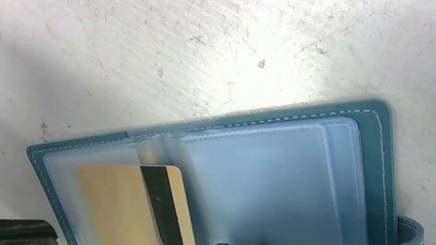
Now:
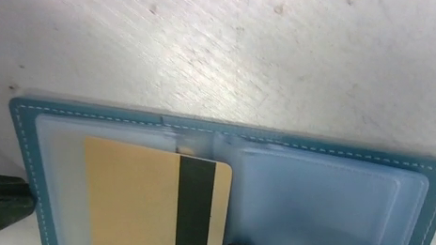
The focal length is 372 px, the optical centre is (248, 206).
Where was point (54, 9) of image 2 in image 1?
[88, 81]
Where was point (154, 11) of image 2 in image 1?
[160, 75]
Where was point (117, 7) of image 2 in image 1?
[132, 75]
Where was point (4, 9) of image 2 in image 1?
[54, 84]
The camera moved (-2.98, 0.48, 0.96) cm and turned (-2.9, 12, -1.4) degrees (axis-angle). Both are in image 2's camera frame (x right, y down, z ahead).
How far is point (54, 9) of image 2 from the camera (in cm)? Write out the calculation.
Match in image 1: (88, 81)
Lens distortion: small
With the camera's turn undone = (88, 81) rotated by (2.9, -12, 1.4) degrees = (-16, 37)
Parallax in x = -16 - 54 = -70 px
Pixels from centre = -16 - 248 = -264 px
Depth = (focal length · move right - pixels from centre · move ahead) / parallax = (372 · (-2.98) - (-264) · 0.96) / (-70) = (-1108.56 - (-253.44)) / (-70) = -855.12 / (-70) = 12.2 cm
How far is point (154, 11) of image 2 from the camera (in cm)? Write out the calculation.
Match in image 1: (160, 75)
Lens distortion: small
With the camera's turn undone = (160, 75) rotated by (2.9, -12, 1.4) degrees = (73, 39)
Parallax in x = 73 - 154 = -81 px
Pixels from centre = 73 - 248 = -175 px
Depth = (focal length · move right - pixels from centre · move ahead) / parallax = (372 · (-2.98) - (-175) · 0.96) / (-81) = (-1108.56 - (-168)) / (-81) = -940.56 / (-81) = 11.6 cm
